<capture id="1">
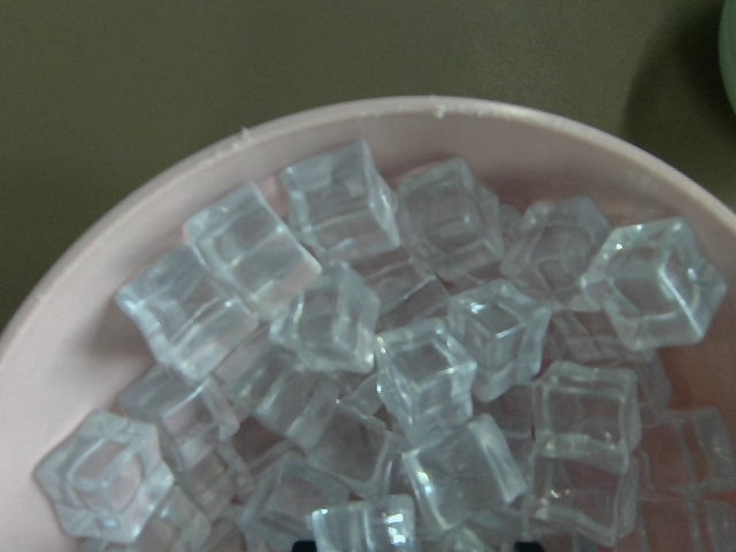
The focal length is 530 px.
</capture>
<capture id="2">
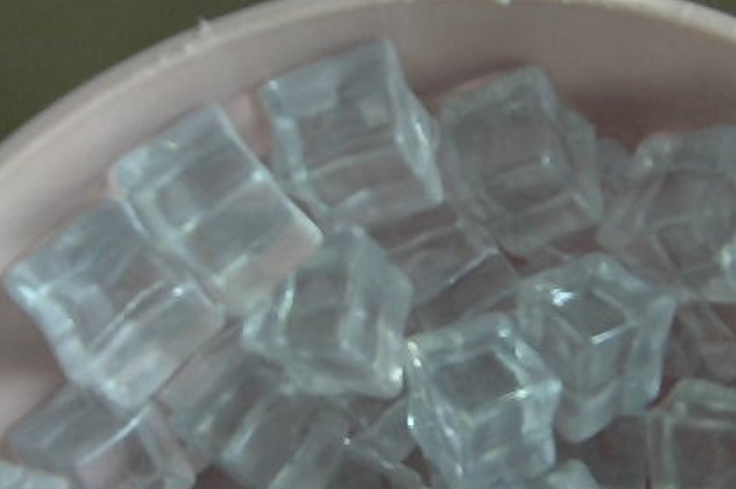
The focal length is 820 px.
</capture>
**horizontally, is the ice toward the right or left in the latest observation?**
Left

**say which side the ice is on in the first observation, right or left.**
Left

